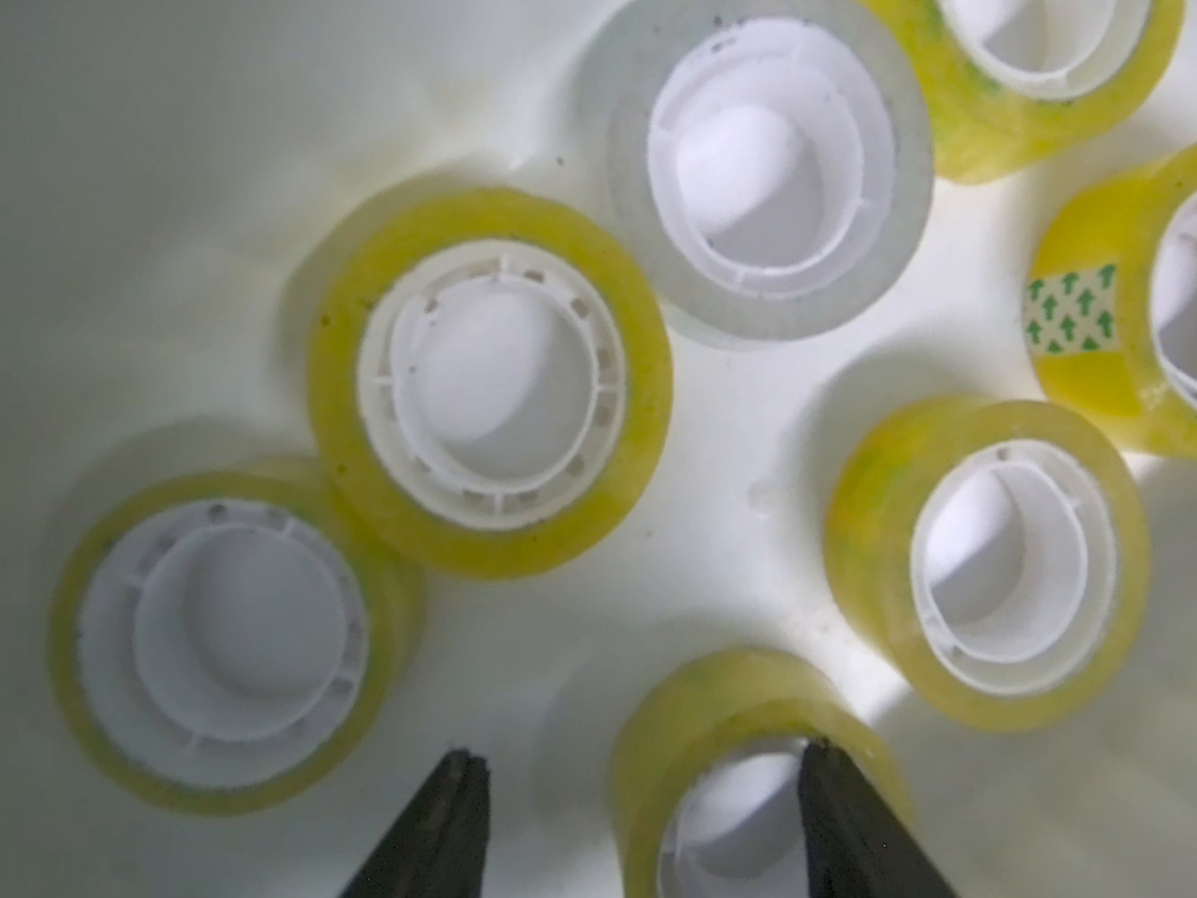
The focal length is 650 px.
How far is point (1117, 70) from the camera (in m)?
0.096
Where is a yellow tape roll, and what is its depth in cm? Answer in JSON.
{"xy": [986, 534], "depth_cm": 11.6}
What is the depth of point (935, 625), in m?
0.100
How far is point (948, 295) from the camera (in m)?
0.112
